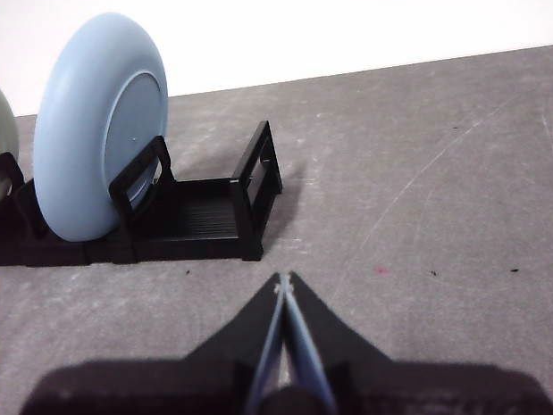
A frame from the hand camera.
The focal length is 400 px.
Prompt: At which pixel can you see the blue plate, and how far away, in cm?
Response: (98,126), 29.4 cm

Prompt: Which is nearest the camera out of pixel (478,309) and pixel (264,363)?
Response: Pixel (264,363), it seems.

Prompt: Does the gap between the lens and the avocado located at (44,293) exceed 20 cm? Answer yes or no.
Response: This photo doesn't show any avocado.

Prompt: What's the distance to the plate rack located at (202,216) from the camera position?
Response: The camera is 40.5 cm from the plate rack located at (202,216).

